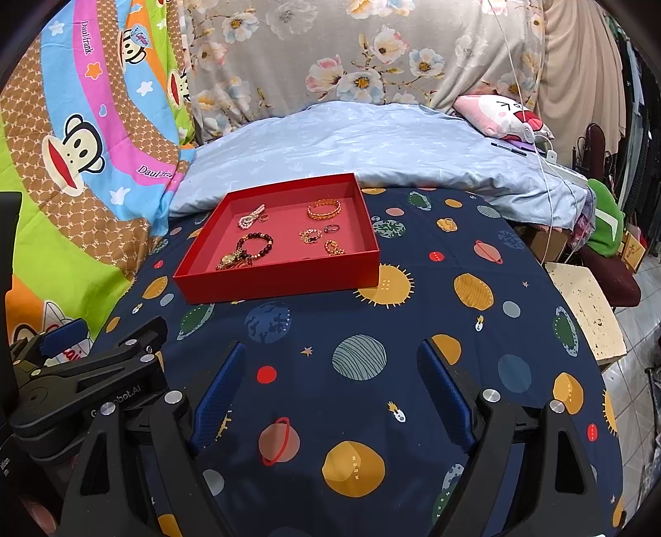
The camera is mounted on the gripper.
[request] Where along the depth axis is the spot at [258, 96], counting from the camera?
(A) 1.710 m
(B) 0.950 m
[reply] B
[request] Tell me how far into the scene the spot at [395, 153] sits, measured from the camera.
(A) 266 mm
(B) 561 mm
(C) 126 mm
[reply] B
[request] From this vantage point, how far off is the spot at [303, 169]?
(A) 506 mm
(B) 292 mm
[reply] A
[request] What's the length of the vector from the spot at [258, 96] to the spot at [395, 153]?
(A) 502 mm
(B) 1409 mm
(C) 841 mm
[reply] C
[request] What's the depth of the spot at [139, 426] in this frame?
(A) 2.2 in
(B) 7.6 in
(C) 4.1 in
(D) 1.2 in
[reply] A
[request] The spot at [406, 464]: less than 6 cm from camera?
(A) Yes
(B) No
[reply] B
